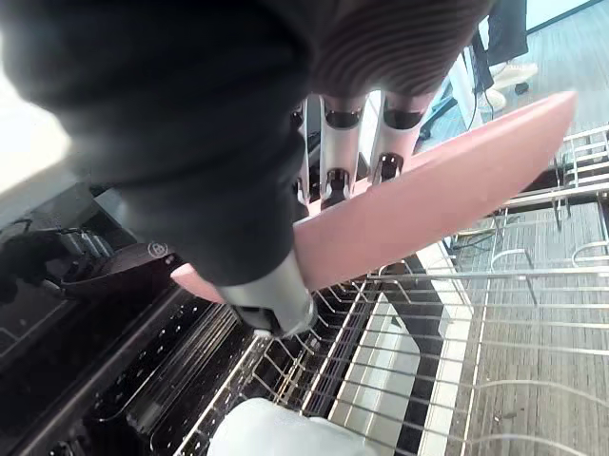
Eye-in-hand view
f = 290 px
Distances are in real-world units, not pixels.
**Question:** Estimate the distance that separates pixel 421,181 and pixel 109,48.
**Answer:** 0.076 m

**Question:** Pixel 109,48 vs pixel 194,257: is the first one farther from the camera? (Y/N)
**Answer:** N

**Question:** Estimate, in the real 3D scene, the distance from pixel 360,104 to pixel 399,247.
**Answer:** 0.048 m

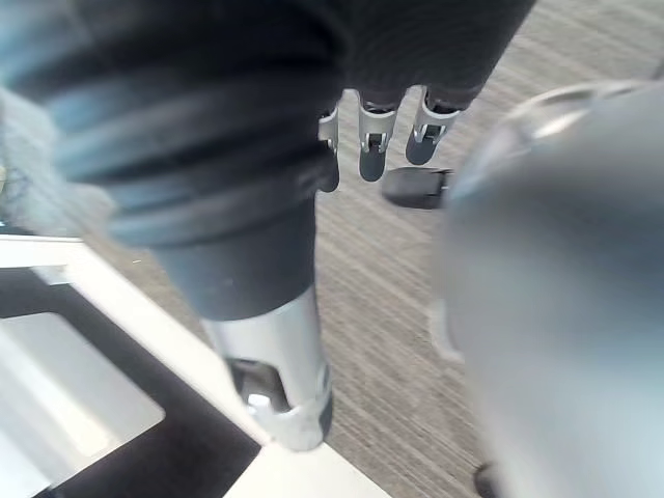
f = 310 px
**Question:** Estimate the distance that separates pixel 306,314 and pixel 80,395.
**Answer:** 0.564 m

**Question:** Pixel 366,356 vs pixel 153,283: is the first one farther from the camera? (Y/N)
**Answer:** N

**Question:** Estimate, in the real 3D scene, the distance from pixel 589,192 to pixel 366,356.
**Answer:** 0.524 m

